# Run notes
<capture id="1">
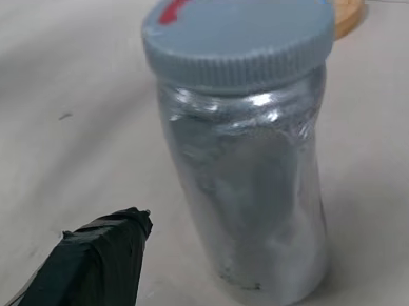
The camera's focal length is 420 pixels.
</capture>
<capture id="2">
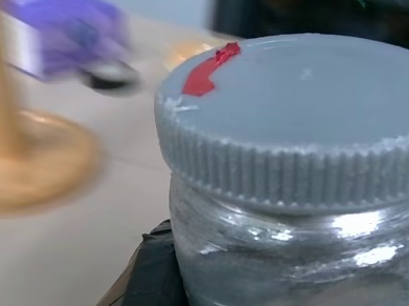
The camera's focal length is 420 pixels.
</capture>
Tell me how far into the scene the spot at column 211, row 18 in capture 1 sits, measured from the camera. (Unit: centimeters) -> 11.5 centimeters
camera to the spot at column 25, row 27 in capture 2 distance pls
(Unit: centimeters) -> 41.1 centimeters
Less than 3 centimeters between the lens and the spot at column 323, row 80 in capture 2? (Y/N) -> N
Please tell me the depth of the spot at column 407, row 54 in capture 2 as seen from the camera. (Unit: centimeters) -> 7.2 centimeters
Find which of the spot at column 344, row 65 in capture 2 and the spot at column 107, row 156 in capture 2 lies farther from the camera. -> The spot at column 107, row 156 in capture 2
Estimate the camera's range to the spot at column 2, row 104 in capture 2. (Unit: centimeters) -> 28.4 centimeters
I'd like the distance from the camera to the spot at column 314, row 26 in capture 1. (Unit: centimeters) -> 10.5 centimeters
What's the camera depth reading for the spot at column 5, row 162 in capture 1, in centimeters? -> 25.7 centimeters
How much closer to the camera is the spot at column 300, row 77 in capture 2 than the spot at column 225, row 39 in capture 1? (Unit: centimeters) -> 3.9 centimeters
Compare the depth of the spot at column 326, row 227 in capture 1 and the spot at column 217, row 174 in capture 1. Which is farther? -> The spot at column 326, row 227 in capture 1
